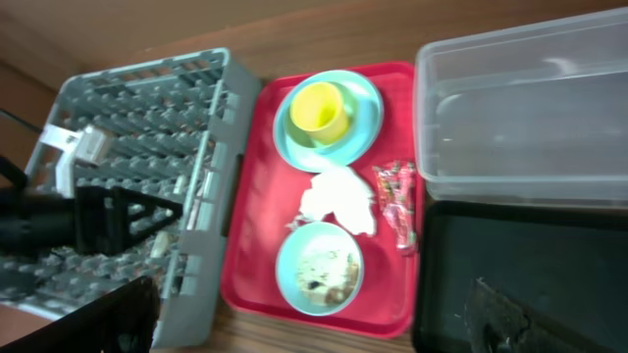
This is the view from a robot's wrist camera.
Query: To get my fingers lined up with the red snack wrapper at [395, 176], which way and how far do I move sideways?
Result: 12.0cm to the right.
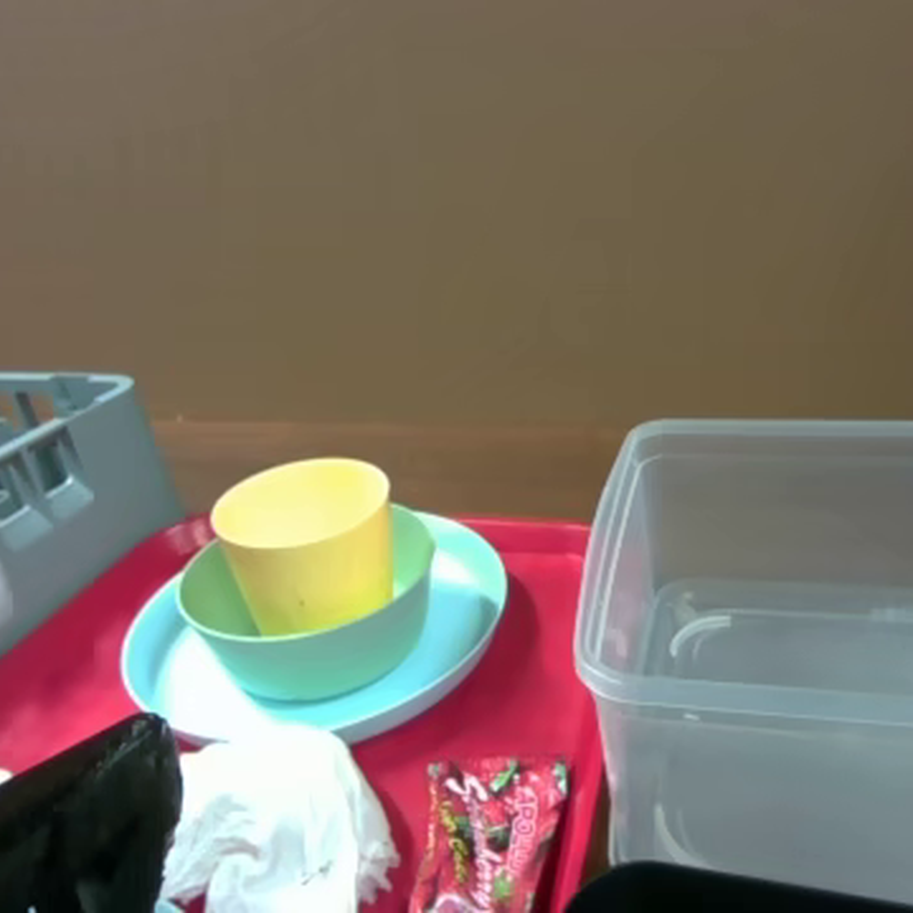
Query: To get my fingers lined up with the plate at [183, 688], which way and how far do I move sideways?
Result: 18.1cm to the left.
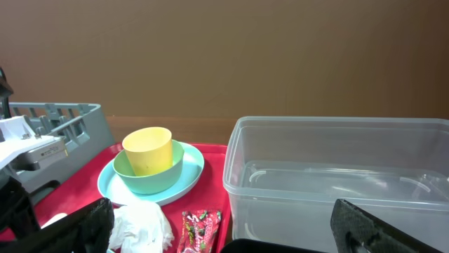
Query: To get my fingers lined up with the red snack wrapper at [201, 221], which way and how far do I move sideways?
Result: 2.9cm to the left.
